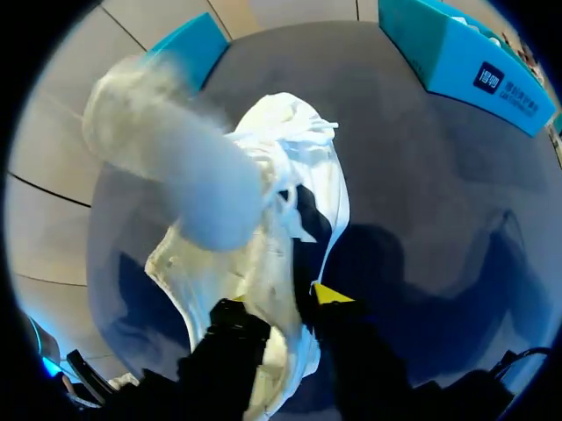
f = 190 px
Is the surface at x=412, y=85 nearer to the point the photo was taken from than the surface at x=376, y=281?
No
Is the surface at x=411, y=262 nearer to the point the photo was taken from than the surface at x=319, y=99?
Yes
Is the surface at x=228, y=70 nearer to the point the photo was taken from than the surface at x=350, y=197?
No
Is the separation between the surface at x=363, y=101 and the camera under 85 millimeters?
No
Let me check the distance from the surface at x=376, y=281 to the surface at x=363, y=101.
Just about 211 millimeters.
